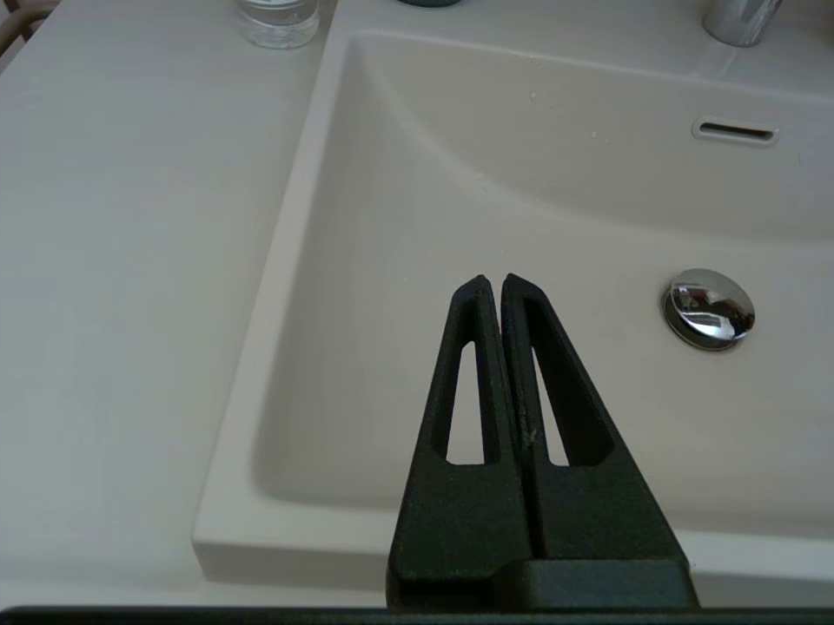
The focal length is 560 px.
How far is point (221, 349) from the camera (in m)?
0.324
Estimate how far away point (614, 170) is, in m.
0.456
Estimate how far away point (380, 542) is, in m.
0.207
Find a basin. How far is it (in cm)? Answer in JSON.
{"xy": [625, 154], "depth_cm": 44.8}
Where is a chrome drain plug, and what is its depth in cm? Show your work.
Location: (706, 302)
Edges: (675, 277), (740, 342)
Apparent size = √((740 − 675)² + (342 − 277)²) = 92 px
Physical size ≈ 6.9 cm
Depth = focal length × physical size ÷ apparent size = 560 × 6.9 ÷ 92 = 42.0 cm
